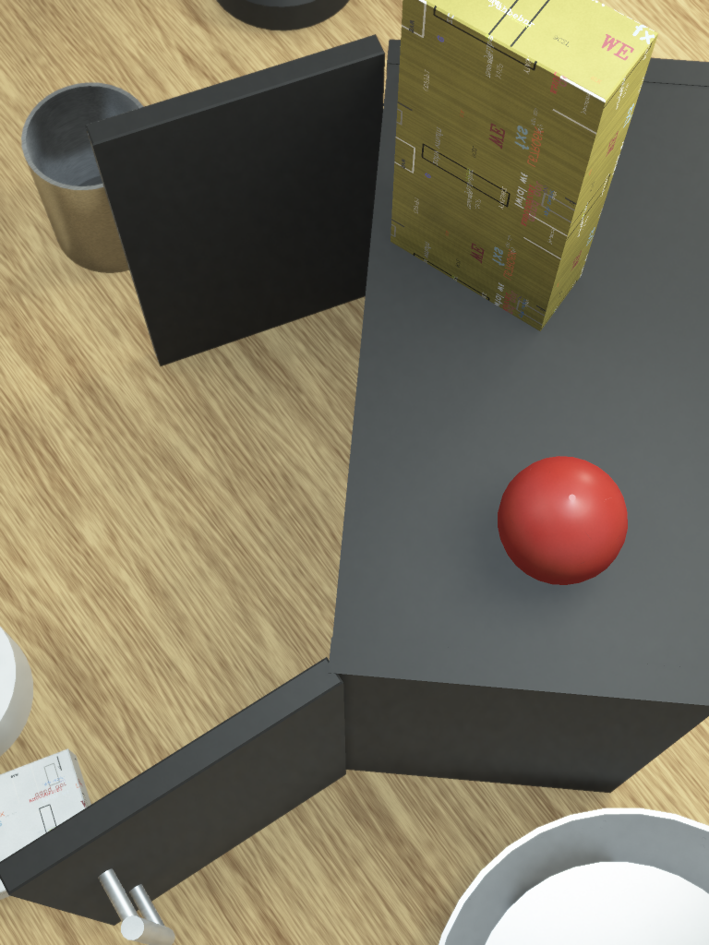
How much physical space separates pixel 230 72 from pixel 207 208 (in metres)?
0.297

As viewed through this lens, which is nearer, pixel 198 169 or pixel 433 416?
pixel 433 416

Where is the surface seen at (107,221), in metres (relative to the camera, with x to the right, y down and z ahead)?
(-0.170, -0.173, 0.889)

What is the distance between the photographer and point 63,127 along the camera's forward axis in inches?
35.94

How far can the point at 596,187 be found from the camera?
0.553 metres

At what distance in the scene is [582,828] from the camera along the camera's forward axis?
768 millimetres

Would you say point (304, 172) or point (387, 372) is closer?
point (387, 372)

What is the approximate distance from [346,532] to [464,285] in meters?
0.142

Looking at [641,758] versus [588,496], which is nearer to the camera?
[588,496]

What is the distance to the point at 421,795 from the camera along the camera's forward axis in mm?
811

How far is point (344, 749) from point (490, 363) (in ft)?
0.795

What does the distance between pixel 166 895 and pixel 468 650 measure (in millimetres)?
322

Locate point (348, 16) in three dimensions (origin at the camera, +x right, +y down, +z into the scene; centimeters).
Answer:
(-0.5, -36.7, 104.1)

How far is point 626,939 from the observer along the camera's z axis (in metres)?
0.775

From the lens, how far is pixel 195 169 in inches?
28.77

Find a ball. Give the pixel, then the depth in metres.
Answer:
(562, 520), 0.543 metres

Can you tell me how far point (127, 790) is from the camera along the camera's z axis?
1.819 ft

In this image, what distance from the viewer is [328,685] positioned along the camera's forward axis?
572mm
